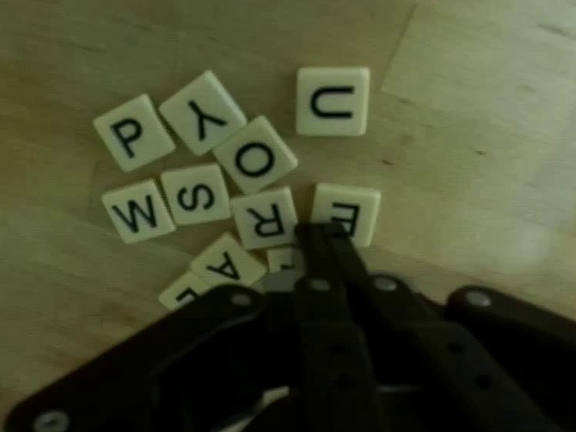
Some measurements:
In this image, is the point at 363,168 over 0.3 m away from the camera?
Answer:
no
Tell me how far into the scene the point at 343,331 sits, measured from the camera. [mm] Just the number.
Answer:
104
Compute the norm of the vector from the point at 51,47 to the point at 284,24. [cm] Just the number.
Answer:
6.6
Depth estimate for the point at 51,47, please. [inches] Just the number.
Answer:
6.0
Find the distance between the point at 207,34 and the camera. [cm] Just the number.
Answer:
14.9
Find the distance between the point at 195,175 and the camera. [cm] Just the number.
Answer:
16.6
